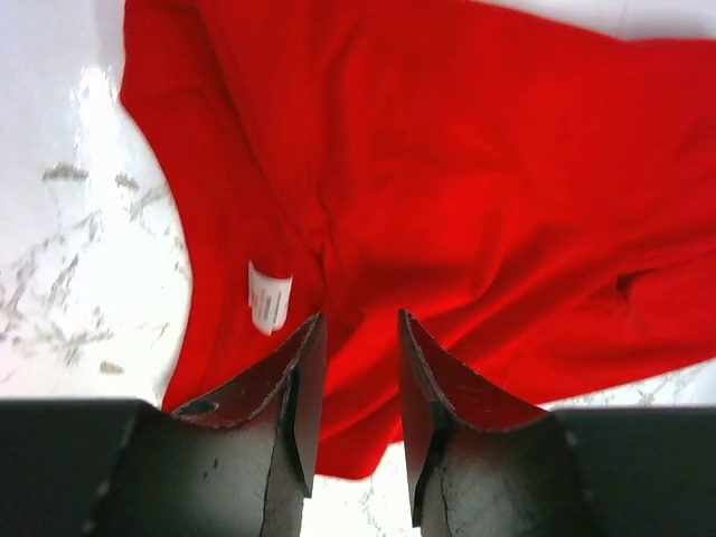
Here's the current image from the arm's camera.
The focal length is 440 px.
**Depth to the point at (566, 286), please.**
26.0cm

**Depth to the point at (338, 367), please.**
22.4cm

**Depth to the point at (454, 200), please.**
20.8cm

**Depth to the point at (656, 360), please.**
33.2cm

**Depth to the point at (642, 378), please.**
33.0cm

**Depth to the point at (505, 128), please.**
19.9cm

